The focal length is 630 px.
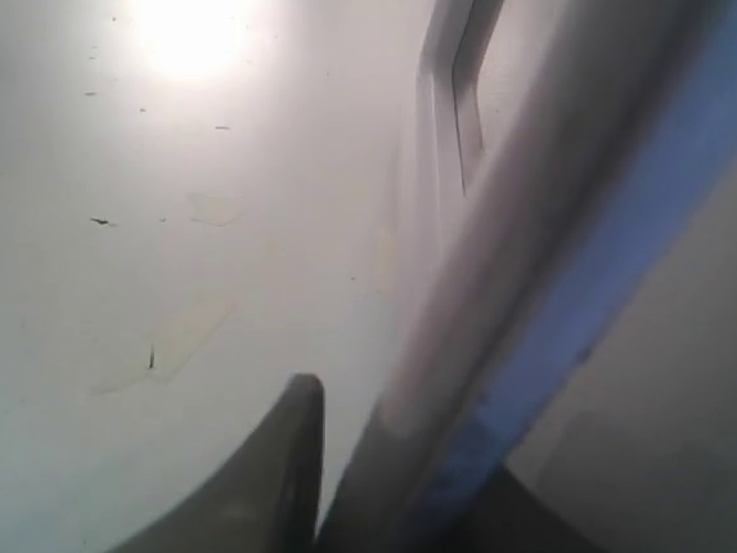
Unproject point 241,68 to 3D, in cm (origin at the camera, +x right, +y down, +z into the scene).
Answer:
(-8.9, -14.6, 44.3)

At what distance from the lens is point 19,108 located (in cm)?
35.6

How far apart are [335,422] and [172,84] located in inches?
10.36

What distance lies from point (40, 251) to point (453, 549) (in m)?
0.269

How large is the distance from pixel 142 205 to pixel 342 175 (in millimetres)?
118

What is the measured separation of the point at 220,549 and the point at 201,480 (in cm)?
17.5

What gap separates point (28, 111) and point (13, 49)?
0.241 feet

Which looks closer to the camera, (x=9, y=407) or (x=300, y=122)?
(x=9, y=407)

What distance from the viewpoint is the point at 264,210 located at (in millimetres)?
342

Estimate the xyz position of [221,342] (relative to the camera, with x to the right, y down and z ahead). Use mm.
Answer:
(-63, 28, 273)

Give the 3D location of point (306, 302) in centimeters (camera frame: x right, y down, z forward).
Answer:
(-2.9, 1.3, 30.1)

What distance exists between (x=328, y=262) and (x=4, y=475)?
166 mm

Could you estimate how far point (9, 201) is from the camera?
0.303 meters

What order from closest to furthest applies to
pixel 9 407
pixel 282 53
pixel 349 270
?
pixel 9 407 → pixel 349 270 → pixel 282 53

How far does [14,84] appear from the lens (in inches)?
14.65

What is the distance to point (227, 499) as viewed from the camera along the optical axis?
75mm

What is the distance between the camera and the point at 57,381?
0.243m

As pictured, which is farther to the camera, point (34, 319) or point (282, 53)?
point (282, 53)

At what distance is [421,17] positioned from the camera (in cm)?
57.7

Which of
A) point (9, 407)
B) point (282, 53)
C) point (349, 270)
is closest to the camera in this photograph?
point (9, 407)

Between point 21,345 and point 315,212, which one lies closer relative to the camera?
point 21,345

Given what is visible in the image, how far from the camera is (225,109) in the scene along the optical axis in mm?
402

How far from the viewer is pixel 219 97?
41.1cm
